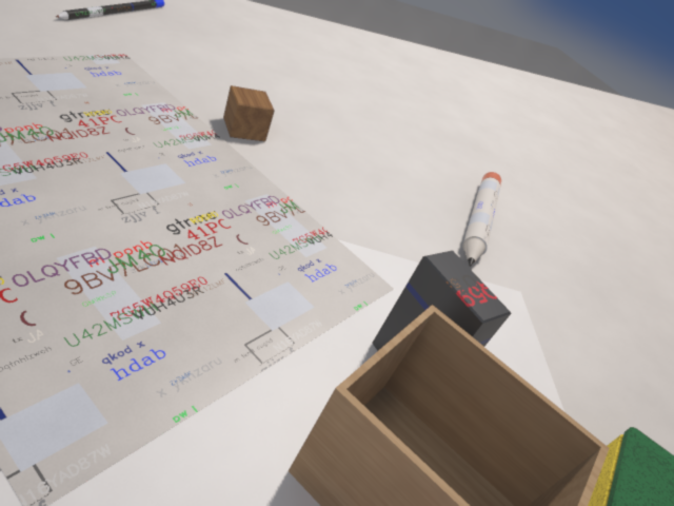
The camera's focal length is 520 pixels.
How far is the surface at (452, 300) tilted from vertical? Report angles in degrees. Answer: 0
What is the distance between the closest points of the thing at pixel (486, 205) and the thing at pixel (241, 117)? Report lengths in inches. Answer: 6.5
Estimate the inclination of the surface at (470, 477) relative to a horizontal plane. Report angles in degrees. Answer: 0
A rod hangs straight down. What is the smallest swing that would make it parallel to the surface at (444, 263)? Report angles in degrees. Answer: 90
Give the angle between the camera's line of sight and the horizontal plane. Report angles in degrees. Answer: 37
